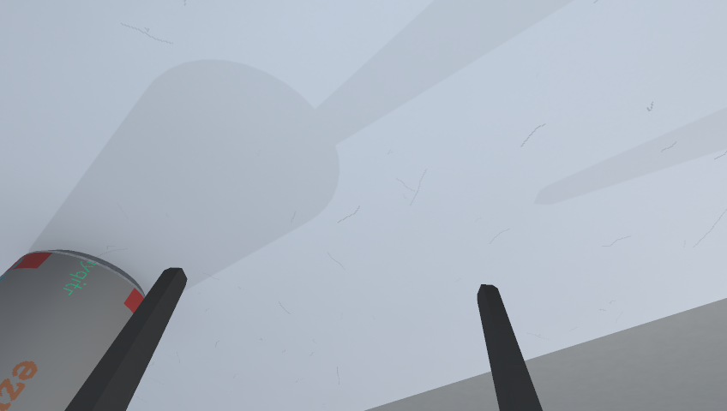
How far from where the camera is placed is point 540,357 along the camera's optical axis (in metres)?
1.922

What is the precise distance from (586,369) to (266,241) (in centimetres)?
241.7

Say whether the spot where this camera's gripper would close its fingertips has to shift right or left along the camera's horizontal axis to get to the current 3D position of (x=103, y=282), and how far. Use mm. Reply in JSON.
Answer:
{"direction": "left", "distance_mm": 92}

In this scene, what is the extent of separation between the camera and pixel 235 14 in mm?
80

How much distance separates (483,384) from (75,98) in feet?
8.304

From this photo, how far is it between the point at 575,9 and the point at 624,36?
13 mm

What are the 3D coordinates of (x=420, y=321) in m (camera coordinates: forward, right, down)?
(0.156, 0.025, 0.052)

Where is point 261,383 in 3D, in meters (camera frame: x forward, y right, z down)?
(0.214, -0.062, 0.108)

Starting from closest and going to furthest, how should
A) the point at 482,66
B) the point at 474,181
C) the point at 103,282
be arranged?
the point at 482,66, the point at 474,181, the point at 103,282

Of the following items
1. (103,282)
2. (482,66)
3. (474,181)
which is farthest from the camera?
(103,282)

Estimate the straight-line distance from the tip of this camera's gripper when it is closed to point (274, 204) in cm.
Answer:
3.5

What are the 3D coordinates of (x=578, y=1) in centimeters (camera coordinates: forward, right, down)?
(7.3, 4.4, -4.2)

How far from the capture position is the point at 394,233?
121 mm

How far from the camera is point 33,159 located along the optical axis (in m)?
0.113

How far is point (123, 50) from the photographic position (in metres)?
0.087

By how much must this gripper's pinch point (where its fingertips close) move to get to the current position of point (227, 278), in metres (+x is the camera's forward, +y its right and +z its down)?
(0.048, -0.047, 0.009)

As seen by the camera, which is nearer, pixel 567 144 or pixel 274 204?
pixel 567 144

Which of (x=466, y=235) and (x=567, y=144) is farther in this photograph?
(x=466, y=235)

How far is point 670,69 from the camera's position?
8.0cm

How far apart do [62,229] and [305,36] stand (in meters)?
0.124

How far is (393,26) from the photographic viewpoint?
0.079m

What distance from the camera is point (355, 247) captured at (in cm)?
12.8

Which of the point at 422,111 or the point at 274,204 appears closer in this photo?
the point at 422,111

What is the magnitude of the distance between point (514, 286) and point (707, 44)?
0.295ft

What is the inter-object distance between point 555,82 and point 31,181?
6.44 inches

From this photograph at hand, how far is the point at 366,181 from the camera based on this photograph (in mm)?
108
